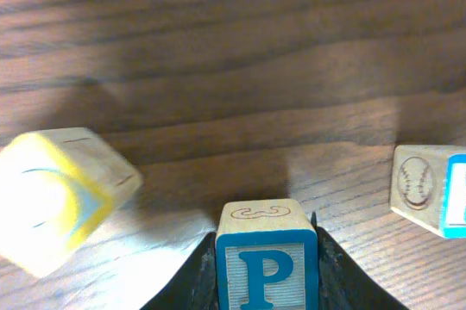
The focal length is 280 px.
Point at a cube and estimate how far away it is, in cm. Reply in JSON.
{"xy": [266, 241], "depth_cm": 8.1}
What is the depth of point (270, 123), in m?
0.112
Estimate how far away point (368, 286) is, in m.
0.061
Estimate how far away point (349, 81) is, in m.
0.115
